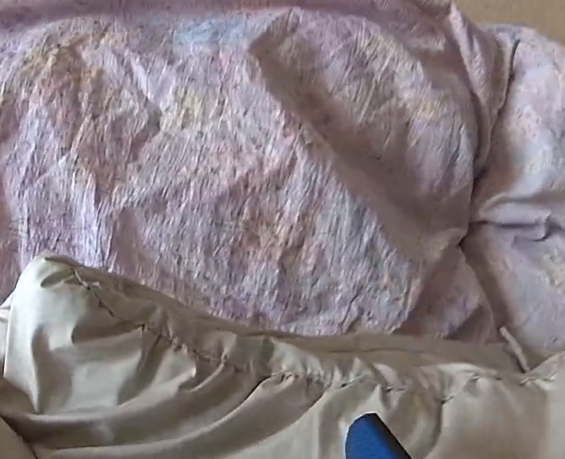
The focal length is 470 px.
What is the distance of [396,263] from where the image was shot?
280mm

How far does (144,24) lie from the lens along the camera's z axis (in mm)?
300

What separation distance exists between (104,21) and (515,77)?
0.344 meters

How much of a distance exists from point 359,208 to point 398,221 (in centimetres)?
4.1

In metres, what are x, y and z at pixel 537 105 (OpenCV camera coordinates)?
(0.225, -0.109, 0.354)

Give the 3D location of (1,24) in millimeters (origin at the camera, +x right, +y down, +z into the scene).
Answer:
(-198, -164, 287)

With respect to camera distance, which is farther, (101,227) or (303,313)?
(303,313)

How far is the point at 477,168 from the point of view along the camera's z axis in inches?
15.08

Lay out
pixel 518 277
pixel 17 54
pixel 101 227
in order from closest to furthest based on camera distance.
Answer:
1. pixel 101 227
2. pixel 17 54
3. pixel 518 277

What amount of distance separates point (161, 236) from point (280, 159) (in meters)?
0.080

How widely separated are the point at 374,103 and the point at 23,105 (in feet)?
0.746

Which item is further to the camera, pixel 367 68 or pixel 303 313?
pixel 367 68

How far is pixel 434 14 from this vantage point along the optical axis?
34.3 centimetres

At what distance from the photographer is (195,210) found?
0.834 feet

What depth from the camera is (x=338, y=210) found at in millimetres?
272

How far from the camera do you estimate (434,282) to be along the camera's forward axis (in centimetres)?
30.2

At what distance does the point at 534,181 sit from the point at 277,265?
0.241m

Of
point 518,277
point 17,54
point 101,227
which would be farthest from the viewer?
point 518,277

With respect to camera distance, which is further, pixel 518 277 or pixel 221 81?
pixel 518 277

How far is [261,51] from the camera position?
28.8cm

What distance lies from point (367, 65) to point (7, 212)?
9.96 inches

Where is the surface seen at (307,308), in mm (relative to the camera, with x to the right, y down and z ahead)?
(15, 45, 274)

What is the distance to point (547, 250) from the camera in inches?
14.17
